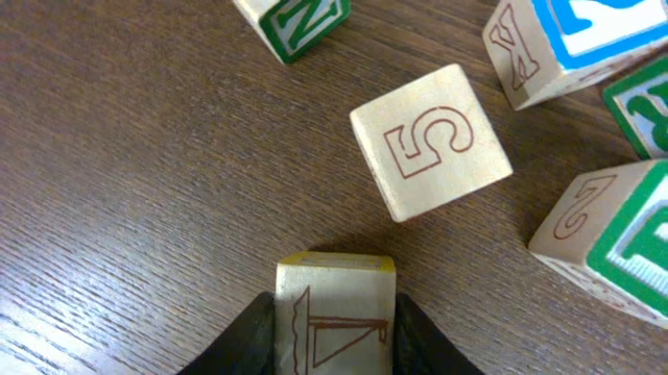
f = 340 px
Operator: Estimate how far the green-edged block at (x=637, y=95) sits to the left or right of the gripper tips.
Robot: Right 4 inches
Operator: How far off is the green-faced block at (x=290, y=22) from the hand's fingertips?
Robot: 3 inches
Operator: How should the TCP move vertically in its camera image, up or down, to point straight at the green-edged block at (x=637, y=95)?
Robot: Up
